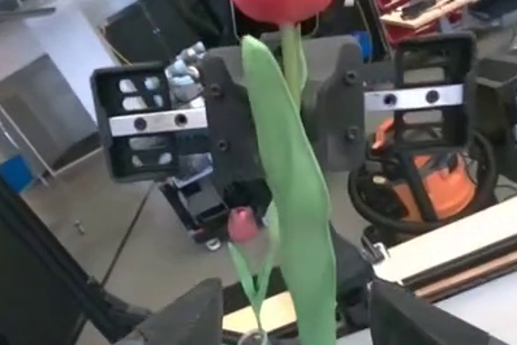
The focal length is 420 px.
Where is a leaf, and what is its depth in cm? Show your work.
Position in the image: (297, 185)
Endpoints: (275, 203), (327, 193)
Size in pixels = sqrt((327 - 275)^2 + (203 - 193)^2) = 53 px
Real size ≈ 1.4 cm
Depth = focal length * real size / size in pixels = 420 * 1.4 / 53 = 11.1 cm
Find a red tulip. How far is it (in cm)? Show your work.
Position in the image: (274, 4)
Endpoints: (236, 5), (327, 5)
Size in pixels = 327 - 236 = 91 px
Real size ≈ 2.6 cm
Depth = focal length * real size / size in pixels = 420 * 2.6 / 91 = 12.0 cm
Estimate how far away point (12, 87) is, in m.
4.623
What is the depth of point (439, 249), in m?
0.753
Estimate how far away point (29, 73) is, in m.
4.790
